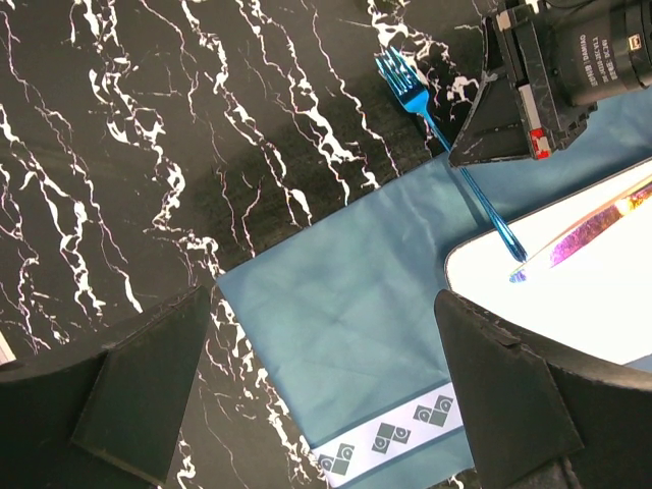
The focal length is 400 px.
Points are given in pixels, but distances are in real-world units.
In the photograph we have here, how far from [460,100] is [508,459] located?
1.126 ft

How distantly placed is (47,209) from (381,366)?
0.373 m

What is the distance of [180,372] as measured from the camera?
0.402 feet

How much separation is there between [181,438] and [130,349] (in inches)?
14.78

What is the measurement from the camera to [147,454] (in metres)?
0.100

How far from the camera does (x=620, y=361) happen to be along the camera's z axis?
1.213 ft

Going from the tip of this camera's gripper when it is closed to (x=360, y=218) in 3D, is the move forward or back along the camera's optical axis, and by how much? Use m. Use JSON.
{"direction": "forward", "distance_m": 0.229}

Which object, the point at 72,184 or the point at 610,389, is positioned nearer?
the point at 610,389

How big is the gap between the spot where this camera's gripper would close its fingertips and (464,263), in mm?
238

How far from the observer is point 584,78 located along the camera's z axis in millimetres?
231

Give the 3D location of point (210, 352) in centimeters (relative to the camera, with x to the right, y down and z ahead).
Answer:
(-11.8, 10.6, 40.0)

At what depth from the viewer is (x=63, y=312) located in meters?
0.407

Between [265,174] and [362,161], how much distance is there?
0.094 metres

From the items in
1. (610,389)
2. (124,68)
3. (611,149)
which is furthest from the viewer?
(124,68)

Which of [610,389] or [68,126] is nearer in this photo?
[610,389]

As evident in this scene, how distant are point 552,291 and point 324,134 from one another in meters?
0.256

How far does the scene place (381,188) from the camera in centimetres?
37.5

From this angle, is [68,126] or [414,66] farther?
[68,126]

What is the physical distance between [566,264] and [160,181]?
392 mm

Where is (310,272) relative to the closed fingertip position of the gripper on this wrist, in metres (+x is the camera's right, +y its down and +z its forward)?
(-0.015, 0.004, 0.236)

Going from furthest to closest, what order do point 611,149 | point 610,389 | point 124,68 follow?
point 124,68, point 611,149, point 610,389

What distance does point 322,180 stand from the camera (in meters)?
0.381

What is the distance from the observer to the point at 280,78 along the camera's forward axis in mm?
378

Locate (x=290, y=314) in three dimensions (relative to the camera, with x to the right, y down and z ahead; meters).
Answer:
(-0.036, 0.065, 0.389)

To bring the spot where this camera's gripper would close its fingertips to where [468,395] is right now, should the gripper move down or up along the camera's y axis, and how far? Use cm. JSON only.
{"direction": "down", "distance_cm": 2.5}

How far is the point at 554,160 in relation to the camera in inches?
14.30

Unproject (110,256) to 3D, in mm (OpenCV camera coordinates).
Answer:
(-220, 8, 400)
